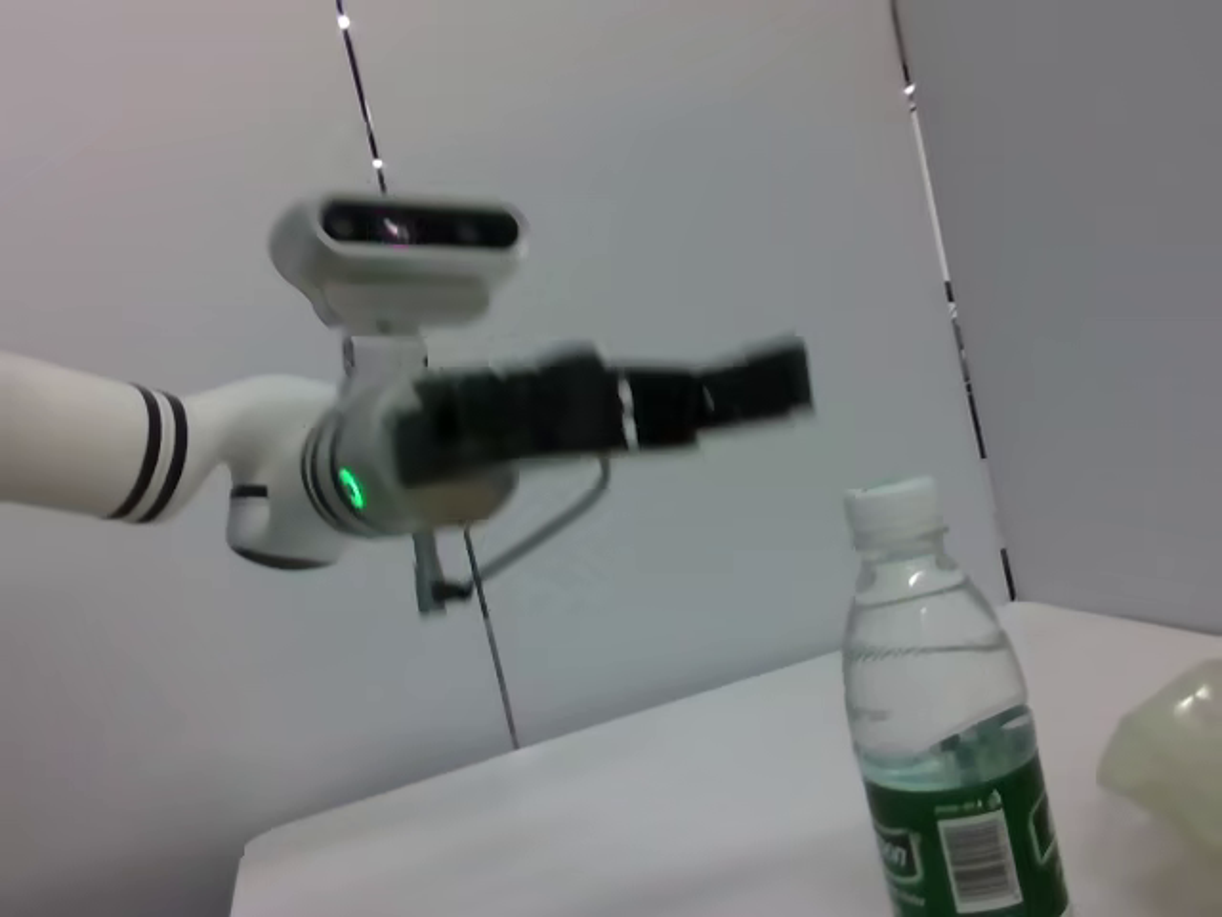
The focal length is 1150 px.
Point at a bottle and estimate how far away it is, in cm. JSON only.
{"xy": [936, 688], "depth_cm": 38.2}
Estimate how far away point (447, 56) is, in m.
0.807
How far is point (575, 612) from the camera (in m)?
0.851
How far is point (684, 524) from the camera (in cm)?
86.7
